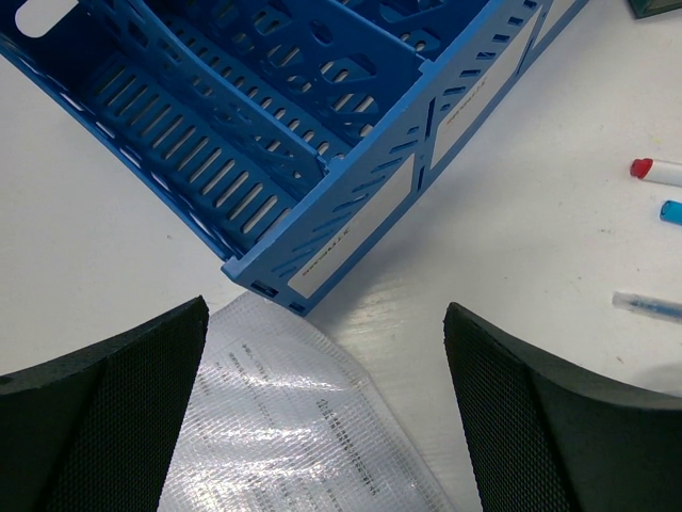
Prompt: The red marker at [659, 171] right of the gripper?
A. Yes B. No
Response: A

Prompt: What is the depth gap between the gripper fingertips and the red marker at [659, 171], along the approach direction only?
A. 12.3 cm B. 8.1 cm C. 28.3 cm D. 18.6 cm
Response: A

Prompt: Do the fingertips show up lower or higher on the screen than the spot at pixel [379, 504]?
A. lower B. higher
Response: B

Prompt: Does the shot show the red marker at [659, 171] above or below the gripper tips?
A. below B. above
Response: B

